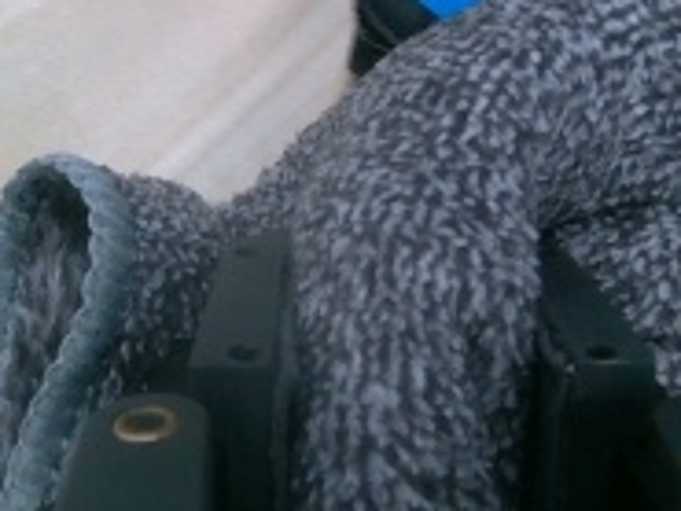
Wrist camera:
1. quick q: pixel <487, 20> under 1.3 in from the cam?
No.
2. is the cloth near <561, 119> further away than 1 in from cam
Yes.
3. Between pixel <292, 424> and the cloth near <561, 119>, how far is it? (Unit: inches) Just the number.
1.6
4. camera to pixel <598, 31> distance pls
(Unit: inches) Just the number.
3.2
5. What depth would a depth sensor at the camera report for pixel <406, 60>? (Unit: inches) Just the number.
3.2
6. What's the z-distance of pixel <97, 189> from the camera? (Unit: inches) Just the number.
3.3
7. Need depth of pixel <237, 465> from the camera. (Unit: inches) Just the number.
2.5
